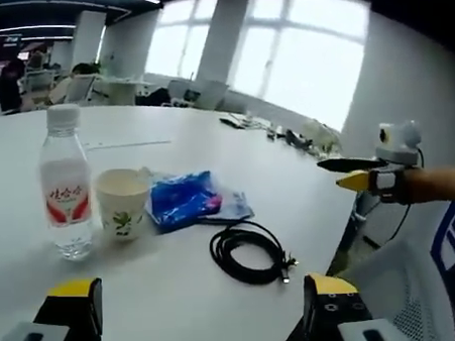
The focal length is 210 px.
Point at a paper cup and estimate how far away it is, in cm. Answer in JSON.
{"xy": [120, 203], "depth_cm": 23.6}
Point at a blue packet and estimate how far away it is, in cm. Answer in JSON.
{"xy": [186, 199], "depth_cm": 36.1}
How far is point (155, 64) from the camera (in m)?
3.868
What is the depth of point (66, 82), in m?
1.566
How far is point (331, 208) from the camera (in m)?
0.534
